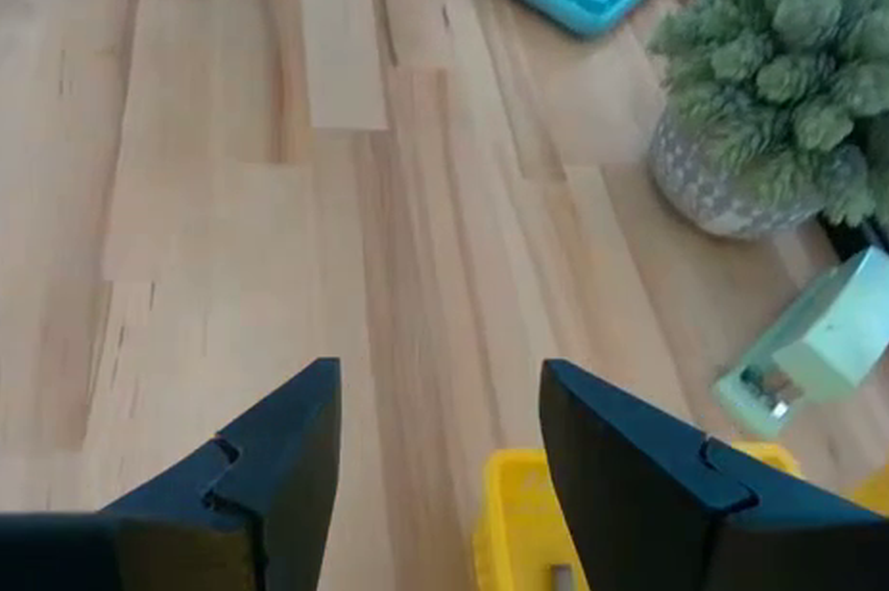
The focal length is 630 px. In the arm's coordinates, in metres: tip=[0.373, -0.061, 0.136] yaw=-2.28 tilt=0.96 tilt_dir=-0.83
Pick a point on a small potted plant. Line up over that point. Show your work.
Small potted plant: pixel (830, 48)
Going straight down, the gripper lands at: (351, 546)
Error right in the picture ≈ 0.174 m
Error up in the picture ≈ 0.172 m
Picture right, in the arm's axes = (cos(yaw), sin(yaw)) = (cos(-2.28), sin(-2.28)) = (-0.651, -0.759)
Picture up, in the arm's axes = (-sin(yaw), cos(yaw)) = (0.759, -0.651)
Move = error right × picture right + error up × picture up = 0.174 × (-0.651, -0.759) + 0.172 × (0.759, -0.651) = (0.017, -0.244) m
New position = tip + move = (0.373, -0.061) + (0.017, -0.244) = (0.390, -0.305) m
Length of the move = √(0.017² + (-0.244)²) = 0.245 m
Lined up before the move (within 0.02 m)? 0.245 ≥ 0.02, so no
